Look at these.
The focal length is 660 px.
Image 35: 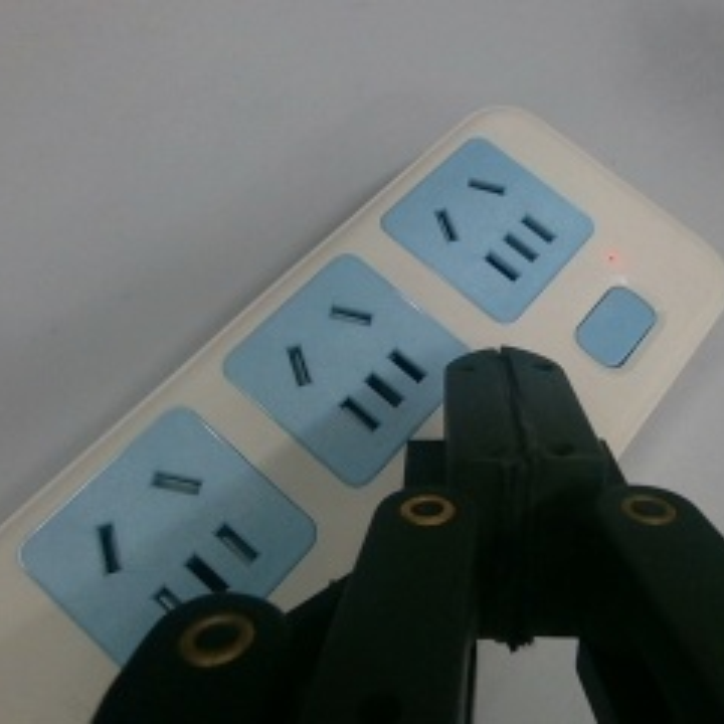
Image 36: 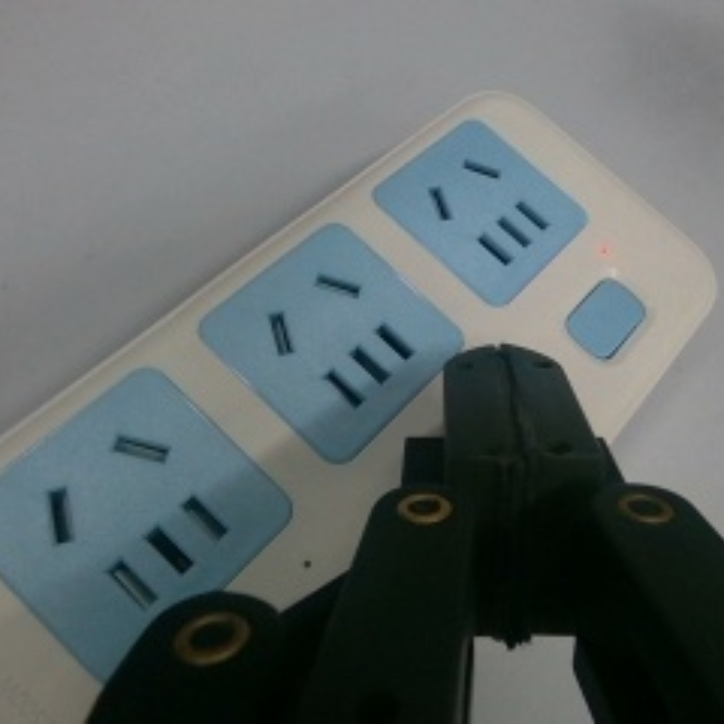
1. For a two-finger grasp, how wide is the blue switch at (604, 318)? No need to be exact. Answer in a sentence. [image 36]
The blue switch at (604, 318) has a width of 11 millimetres.
